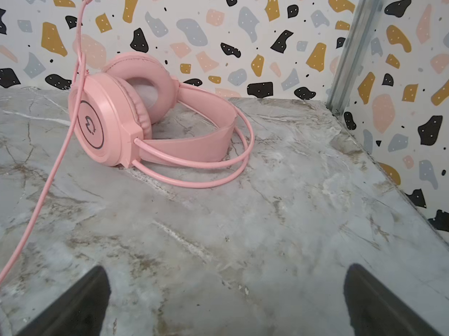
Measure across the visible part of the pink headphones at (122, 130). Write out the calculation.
True size ≈ 14.6 cm
Opposite edges: (96, 161), (170, 75)
Size in the image = √((170 - 96)² + (161 - 75)²) = 113 px
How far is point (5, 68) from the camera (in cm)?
45.2
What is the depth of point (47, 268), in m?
0.198
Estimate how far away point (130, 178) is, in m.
0.285
